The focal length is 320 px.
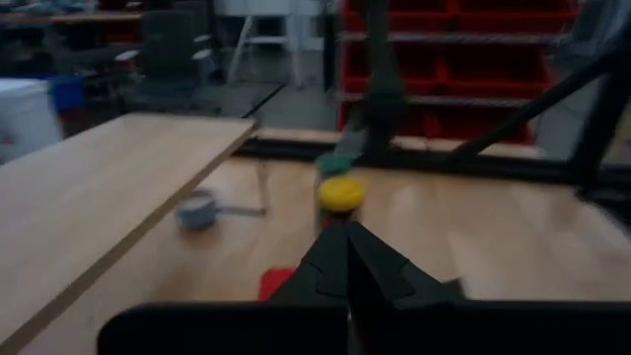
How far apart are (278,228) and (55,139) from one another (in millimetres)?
2560

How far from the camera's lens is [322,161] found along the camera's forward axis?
1.351 feet

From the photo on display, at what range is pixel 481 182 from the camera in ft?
1.90

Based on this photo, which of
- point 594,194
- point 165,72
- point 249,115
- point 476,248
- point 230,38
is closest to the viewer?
point 476,248

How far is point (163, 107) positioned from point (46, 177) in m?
3.30

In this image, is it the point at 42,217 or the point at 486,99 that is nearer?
the point at 42,217

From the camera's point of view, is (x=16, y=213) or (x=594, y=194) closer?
(x=16, y=213)

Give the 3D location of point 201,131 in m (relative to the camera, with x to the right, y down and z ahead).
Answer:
(-0.143, -0.060, 0.393)

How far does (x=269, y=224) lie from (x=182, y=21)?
3.01 metres

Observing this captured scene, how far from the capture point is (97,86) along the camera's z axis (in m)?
3.50

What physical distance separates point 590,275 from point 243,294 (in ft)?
1.36

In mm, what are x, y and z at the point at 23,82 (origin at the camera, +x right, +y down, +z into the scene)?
(-1948, -650, 2090)

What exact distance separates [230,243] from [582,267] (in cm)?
45.2

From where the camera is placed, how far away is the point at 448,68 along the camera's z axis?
1823 mm

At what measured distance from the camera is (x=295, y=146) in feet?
2.25

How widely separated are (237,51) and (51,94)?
8.893ft

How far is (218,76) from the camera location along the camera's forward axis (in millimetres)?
4635

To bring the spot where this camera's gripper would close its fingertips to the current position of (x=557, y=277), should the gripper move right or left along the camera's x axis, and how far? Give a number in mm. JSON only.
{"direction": "right", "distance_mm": 277}

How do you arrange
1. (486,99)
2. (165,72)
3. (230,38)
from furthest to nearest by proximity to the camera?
1. (230,38)
2. (165,72)
3. (486,99)

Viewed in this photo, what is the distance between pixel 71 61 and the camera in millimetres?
2794

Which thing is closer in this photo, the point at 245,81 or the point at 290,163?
the point at 290,163

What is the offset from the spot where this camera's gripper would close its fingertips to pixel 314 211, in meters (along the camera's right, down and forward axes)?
(-0.016, 0.030, 0.394)

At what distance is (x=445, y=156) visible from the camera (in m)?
0.62

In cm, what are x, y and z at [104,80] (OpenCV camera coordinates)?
(-225.5, -105.7, 333.3)

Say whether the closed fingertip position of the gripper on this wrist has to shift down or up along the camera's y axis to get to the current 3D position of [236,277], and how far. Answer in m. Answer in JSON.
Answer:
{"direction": "down", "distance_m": 0.097}

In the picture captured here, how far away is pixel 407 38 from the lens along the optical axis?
5.451 ft

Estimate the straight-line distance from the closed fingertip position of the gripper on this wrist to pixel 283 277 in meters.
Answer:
0.18
